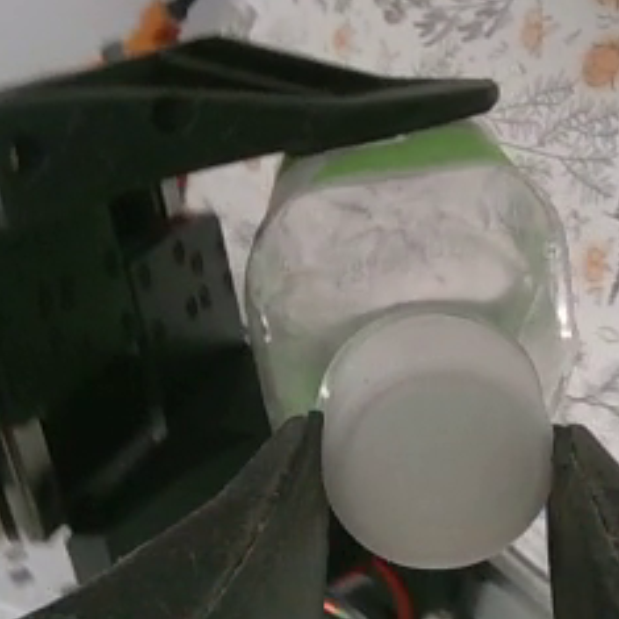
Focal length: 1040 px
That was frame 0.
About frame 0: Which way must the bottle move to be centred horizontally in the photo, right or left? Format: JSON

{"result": "left"}

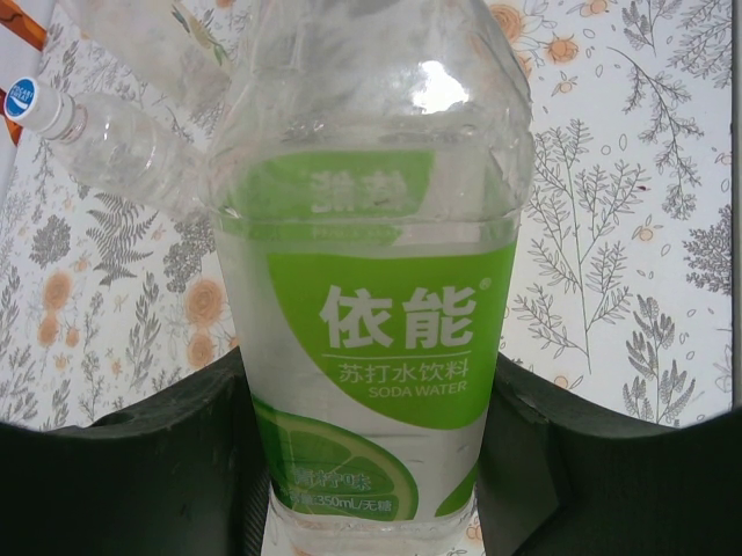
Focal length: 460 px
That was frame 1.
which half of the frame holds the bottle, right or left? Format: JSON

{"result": "left"}

